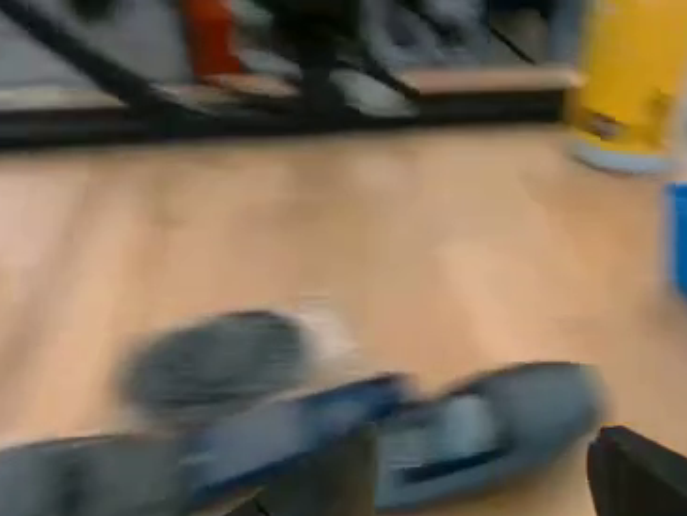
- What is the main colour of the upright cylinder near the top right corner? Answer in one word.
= Yellow
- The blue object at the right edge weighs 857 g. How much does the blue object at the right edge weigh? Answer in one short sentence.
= It weighs 857 g.
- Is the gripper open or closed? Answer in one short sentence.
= The gripper is open.
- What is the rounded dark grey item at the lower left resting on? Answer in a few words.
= A light wood-coloured surface
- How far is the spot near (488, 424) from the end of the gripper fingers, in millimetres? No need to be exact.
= 132
